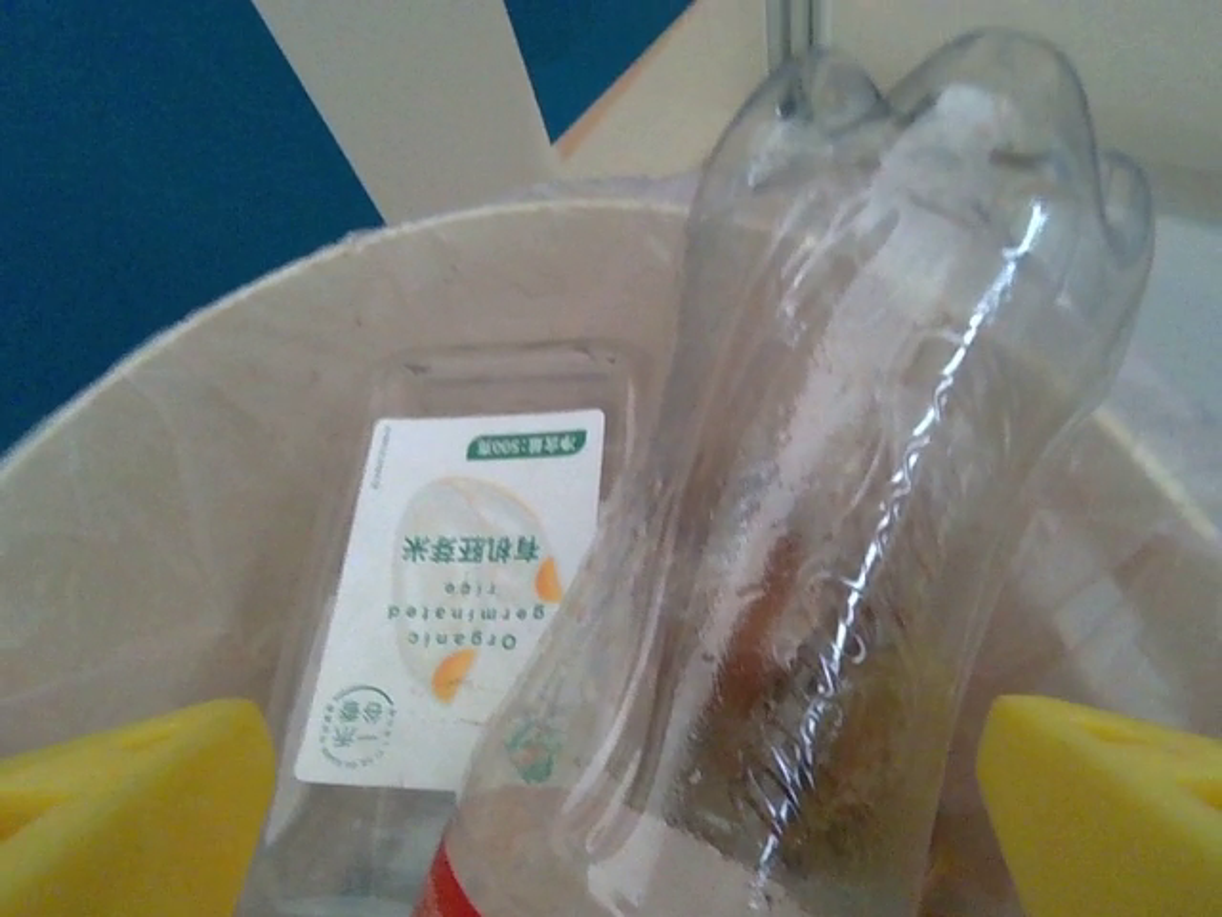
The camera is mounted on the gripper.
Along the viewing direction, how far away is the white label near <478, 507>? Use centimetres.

16.8 centimetres

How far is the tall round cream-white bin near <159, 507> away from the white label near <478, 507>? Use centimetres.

9.5 centimetres

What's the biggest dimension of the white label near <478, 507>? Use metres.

0.081 metres

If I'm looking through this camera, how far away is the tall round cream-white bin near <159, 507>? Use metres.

0.198 metres

